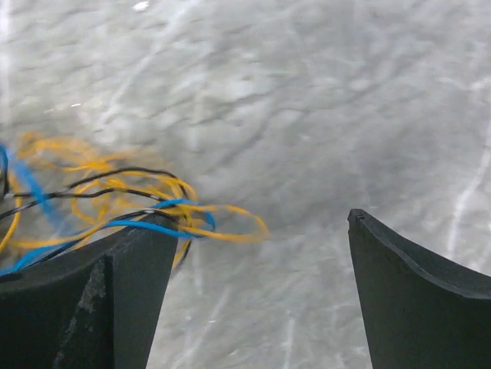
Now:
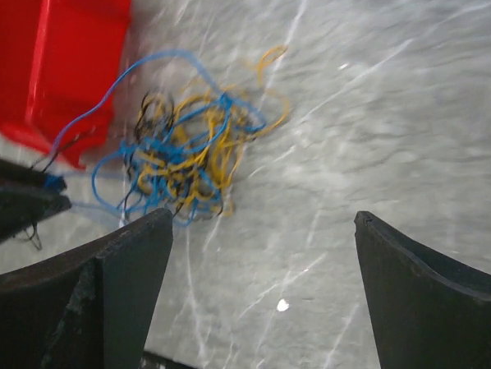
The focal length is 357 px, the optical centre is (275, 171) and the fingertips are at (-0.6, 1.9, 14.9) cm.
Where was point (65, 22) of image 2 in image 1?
out of view
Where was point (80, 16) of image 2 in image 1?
out of view
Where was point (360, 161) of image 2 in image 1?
[227, 147]
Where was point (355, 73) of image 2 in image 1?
[167, 13]
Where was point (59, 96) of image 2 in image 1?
out of view
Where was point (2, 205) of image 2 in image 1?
out of view
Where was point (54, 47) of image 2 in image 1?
out of view
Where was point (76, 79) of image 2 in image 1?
out of view
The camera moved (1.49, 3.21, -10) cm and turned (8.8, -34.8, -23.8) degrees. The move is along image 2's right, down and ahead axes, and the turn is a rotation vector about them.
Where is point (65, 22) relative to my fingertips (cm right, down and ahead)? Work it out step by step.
Same point in image 1: out of view, so can't triangulate
Depth ~ 28.1 cm
Right of the camera ~ -16.8 cm
Down from the camera ~ -11.9 cm
From the fingertips = (right, down, depth) - fingertips = (-16.8, -11.9, 28.1) - (-0.6, 1.9, 14.9) = (-16.2, -13.8, 13.2) cm
Is that point where the fingertips would close? no
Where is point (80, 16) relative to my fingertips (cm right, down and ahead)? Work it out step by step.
Same point in image 1: out of view, so can't triangulate
Depth ~ 29.2 cm
Right of the camera ~ -16.1 cm
Down from the camera ~ -12.8 cm
From the fingertips = (right, down, depth) - fingertips = (-16.1, -12.8, 29.2) - (-0.6, 1.9, 14.9) = (-15.5, -14.7, 14.3) cm
Is that point where the fingertips would close? no
